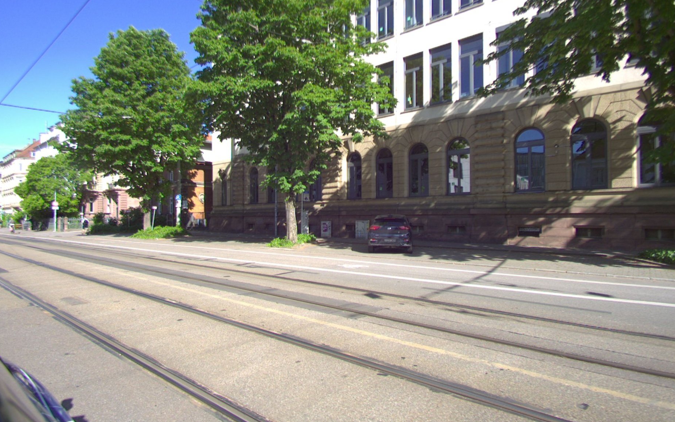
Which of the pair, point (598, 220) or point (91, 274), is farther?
point (598, 220)

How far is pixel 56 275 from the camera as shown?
9249mm

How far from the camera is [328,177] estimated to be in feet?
79.0

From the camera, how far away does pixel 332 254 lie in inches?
581

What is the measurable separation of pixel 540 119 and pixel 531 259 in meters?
7.39

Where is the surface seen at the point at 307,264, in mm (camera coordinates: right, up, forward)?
(-941, -1615, 11243)

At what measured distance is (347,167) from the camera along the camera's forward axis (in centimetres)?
2387

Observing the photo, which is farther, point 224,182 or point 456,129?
point 224,182

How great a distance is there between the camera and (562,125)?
1614 centimetres

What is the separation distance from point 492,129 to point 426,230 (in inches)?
230

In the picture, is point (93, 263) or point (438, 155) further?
point (438, 155)

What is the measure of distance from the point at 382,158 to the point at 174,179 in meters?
25.9

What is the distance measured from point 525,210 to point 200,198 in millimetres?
32809

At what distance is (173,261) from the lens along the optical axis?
1219 centimetres

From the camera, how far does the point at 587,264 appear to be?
1115cm

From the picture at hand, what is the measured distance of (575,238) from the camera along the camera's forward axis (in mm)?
15633

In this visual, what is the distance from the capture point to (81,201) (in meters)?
50.2

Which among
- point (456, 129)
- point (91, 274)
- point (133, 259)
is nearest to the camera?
point (91, 274)

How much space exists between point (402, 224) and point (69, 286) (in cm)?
1076

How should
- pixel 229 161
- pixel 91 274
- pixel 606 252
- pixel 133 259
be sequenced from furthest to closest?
1. pixel 229 161
2. pixel 606 252
3. pixel 133 259
4. pixel 91 274

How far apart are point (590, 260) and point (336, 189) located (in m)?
14.6

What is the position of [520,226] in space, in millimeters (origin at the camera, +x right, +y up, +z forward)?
(8446, -676, 17141)

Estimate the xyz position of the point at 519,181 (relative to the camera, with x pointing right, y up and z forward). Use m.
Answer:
(8.75, 1.39, 17.90)
